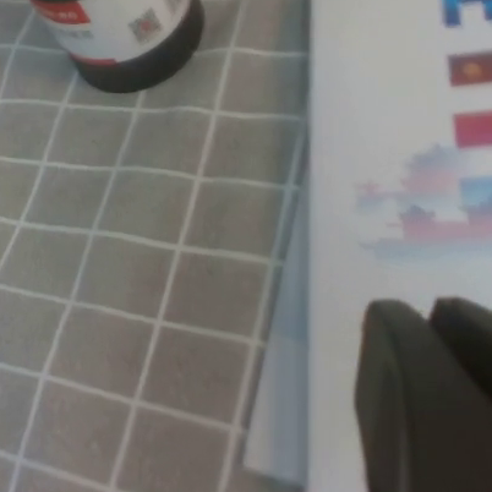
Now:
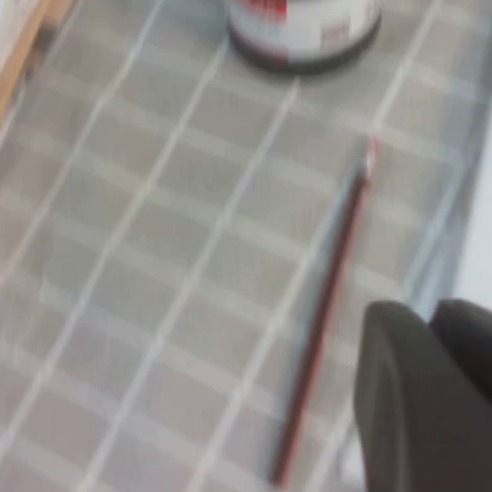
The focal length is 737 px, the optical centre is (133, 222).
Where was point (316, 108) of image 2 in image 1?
[163, 112]
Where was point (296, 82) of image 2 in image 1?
[142, 93]
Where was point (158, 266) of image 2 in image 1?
[39, 294]
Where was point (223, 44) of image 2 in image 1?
[73, 80]
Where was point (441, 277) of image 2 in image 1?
[301, 237]
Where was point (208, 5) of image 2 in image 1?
[57, 49]
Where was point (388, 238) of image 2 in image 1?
[247, 212]
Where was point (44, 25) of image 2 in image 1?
out of view
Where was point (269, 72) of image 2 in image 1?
[114, 90]
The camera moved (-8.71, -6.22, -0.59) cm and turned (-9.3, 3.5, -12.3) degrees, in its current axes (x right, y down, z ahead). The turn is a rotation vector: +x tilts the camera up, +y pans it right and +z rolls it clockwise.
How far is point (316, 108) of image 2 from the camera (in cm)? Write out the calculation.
Same point in image 1: (163, 112)
Lens distortion: small
Corrected for the turn = (163, 112) rotated by (9.3, -3.5, 12.3) degrees = (155, -9)
Shift in x = 155 - 316 = -161 px
Pixels from centre = 155 - 133 = 22 px
Depth = (focal length * move right - pixels from centre * move ahead) / shift = (737 * (-8.71) - 22 * (-0.59)) / (-161) = (-6419.27 - (-12.98)) / (-161) = -6406.29 / (-161) = 39.8 cm
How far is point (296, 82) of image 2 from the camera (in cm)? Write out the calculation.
Same point in image 1: (142, 93)
Lens distortion: small
Corrected for the turn = (142, 93) rotated by (9.3, -3.5, 12.3) degrees = (138, -34)
Shift in x = 138 - 296 = -158 px
Pixels from centre = 138 - 133 = 5 px
Depth = (focal length * move right - pixels from centre * move ahead) / shift = (737 * (-8.71) - 5 * (-0.59)) / (-158) = (-6419.27 - (-2.95)) / (-158) = -6416.32 / (-158) = 40.6 cm
